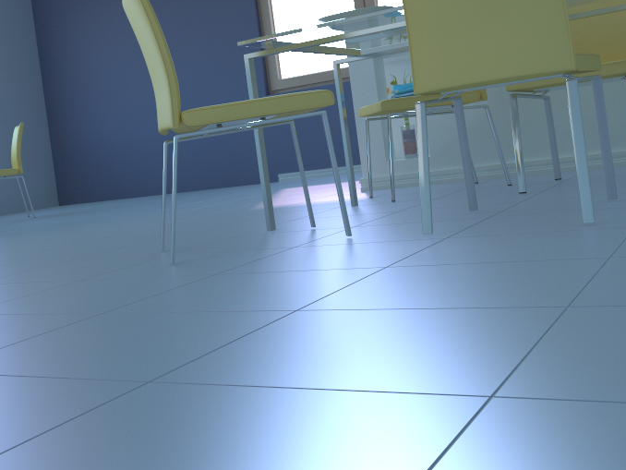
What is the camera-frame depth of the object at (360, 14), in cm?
243.3
